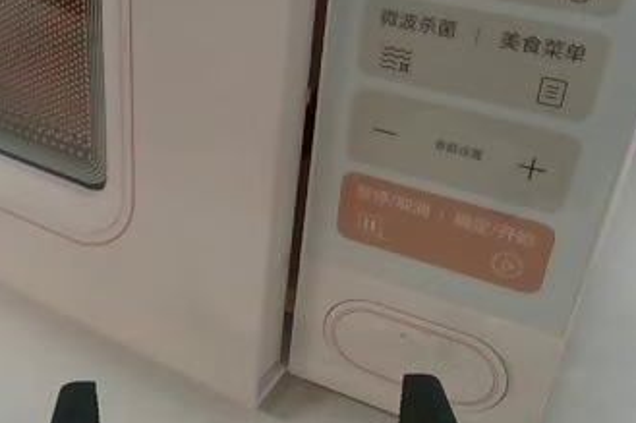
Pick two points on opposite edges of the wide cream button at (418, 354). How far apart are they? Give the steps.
Physical size ≈ 5.8 cm
Edge pixels: (325, 321), (507, 387)
Size in the image = √((507 - 325)² + (387 - 321)²) = 194 px
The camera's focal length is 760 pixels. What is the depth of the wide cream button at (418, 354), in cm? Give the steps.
Distance = focal length × physical size / size in the image = 760 × 5.8 / 194 = 22.7 cm
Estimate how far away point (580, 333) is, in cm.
31.5
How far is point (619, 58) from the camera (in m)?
0.175
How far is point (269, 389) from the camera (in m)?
0.266
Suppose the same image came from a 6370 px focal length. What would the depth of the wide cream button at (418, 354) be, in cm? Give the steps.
Distance = focal length × physical size / size in the image = 6370 × 5.8 / 194 = 190.4 cm
